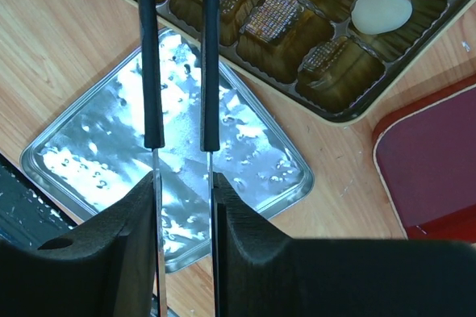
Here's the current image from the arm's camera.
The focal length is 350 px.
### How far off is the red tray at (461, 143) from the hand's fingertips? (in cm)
~25.9 cm

